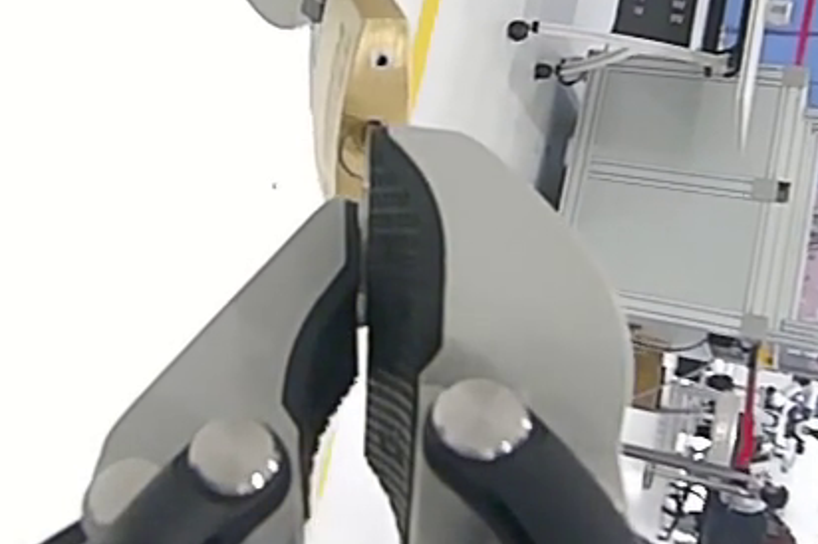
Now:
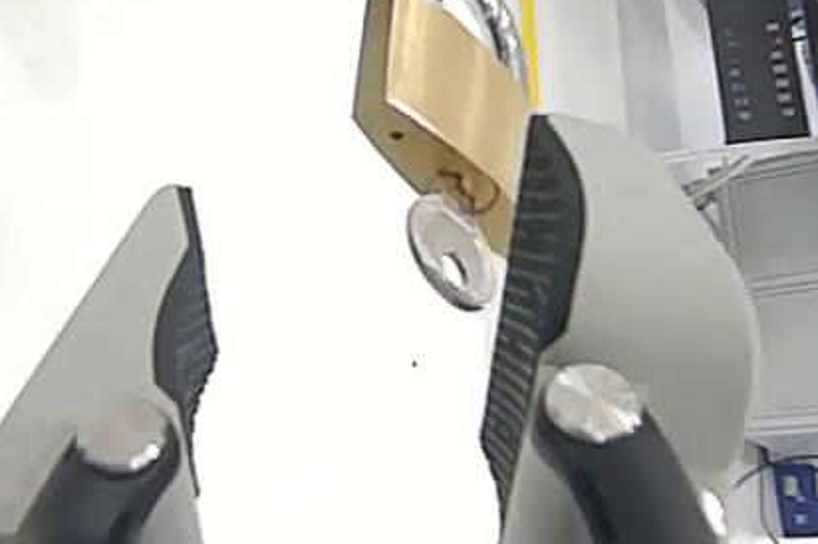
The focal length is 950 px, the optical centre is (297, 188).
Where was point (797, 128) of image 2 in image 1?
[679, 35]
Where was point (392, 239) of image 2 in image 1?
[285, 68]
